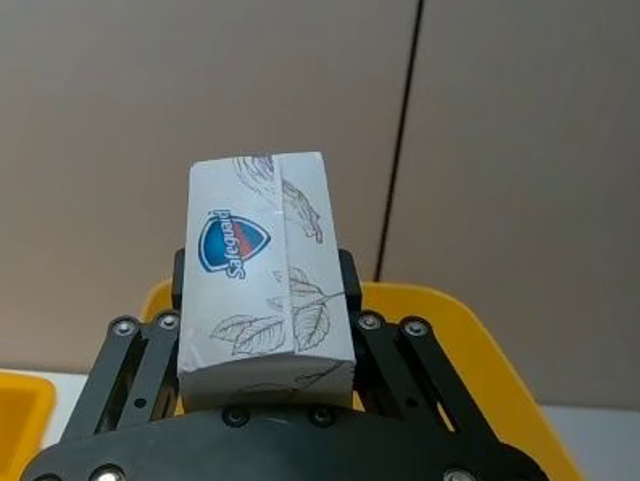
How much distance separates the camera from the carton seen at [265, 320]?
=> I'd estimate 12.5 cm.
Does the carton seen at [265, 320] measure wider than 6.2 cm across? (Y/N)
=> N
